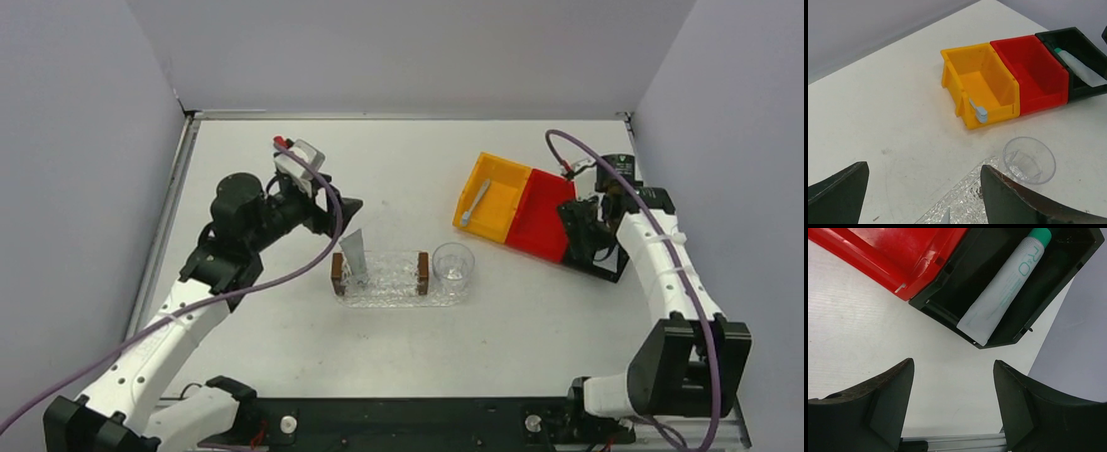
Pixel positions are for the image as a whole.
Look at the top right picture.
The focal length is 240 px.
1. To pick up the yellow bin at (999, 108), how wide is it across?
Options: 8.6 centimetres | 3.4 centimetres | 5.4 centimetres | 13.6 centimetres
13.6 centimetres
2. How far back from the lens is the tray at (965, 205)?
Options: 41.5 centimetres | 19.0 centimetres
41.5 centimetres
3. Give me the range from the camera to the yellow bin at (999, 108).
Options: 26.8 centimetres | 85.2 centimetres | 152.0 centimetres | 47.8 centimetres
47.8 centimetres
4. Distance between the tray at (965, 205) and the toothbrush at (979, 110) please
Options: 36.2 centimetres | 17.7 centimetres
17.7 centimetres
